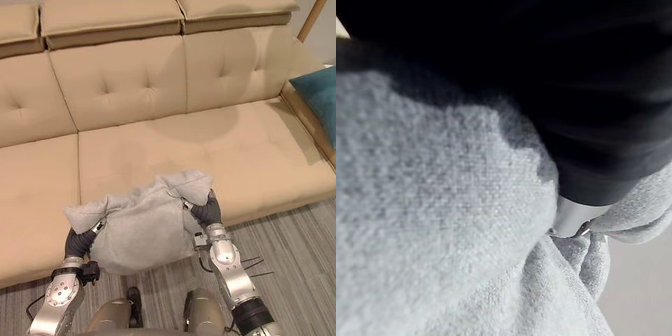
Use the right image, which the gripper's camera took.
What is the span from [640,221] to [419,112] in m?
0.109

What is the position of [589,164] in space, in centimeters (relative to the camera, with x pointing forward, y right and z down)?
(7.1, 2.8, -0.1)

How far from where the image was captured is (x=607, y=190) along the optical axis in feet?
0.257

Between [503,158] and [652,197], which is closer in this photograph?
[503,158]

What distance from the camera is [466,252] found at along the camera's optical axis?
6.0 centimetres

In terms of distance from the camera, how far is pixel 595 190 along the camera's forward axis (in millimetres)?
78

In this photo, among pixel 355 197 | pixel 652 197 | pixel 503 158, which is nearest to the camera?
pixel 355 197

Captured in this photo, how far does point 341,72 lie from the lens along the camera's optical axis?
1.74 inches

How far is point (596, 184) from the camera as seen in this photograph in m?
0.076

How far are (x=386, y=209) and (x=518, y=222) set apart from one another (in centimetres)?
4.1

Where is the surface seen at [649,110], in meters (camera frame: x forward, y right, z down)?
(0.056, 0.037, -0.015)

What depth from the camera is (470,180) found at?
60 millimetres

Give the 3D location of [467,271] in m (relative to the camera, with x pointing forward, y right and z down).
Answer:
(0.061, -0.011, 0.031)

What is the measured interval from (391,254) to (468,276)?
0.93 inches

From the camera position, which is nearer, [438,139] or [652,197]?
[438,139]

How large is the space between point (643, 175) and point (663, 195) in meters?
0.027

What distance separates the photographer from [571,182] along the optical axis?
0.255ft

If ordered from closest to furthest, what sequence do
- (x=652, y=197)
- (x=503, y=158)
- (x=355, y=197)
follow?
(x=355, y=197) < (x=503, y=158) < (x=652, y=197)

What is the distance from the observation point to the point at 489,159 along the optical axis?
63mm

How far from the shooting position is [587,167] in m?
0.072

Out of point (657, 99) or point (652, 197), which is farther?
point (652, 197)

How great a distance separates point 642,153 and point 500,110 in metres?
0.046
